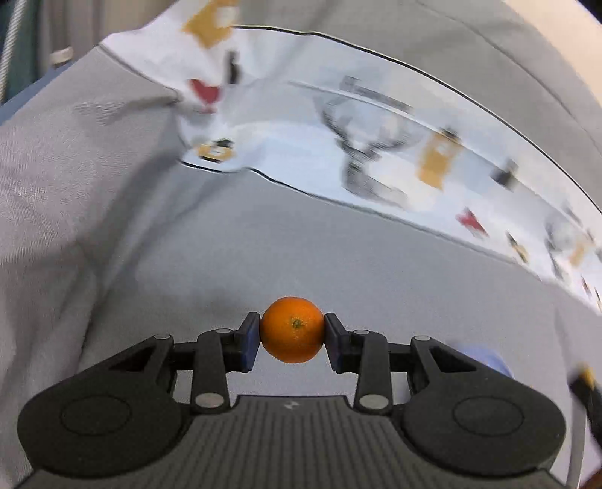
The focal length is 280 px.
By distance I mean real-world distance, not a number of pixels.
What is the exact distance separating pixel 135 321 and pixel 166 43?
1.043 feet

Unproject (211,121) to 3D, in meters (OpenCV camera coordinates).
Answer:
(-0.136, -0.213, 0.408)

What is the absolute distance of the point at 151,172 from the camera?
0.27m

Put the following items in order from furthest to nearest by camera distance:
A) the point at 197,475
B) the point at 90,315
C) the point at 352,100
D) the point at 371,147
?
the point at 371,147, the point at 352,100, the point at 90,315, the point at 197,475

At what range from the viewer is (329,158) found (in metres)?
0.45

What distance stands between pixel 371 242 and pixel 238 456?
1.148ft

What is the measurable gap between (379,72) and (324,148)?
0.17 metres

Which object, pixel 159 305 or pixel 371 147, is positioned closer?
pixel 159 305

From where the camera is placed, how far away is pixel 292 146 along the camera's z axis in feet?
1.43

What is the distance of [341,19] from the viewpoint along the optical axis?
0.32 meters

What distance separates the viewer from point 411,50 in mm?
335

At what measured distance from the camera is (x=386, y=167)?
1.530ft

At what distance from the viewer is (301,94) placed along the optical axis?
410mm

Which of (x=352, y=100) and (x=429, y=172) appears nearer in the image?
(x=352, y=100)

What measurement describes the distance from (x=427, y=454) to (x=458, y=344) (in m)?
0.34

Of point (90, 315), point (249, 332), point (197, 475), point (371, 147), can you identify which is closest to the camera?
point (197, 475)

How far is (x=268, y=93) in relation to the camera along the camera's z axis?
0.41 meters

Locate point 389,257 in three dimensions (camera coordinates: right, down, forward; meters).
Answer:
(0.129, 0.007, 0.363)

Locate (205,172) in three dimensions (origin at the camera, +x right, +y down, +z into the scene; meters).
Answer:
(-0.123, -0.109, 0.362)

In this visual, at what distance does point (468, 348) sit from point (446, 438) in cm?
31.2

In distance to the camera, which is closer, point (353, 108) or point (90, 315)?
point (90, 315)

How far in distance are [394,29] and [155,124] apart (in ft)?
1.24

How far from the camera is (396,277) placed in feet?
1.14
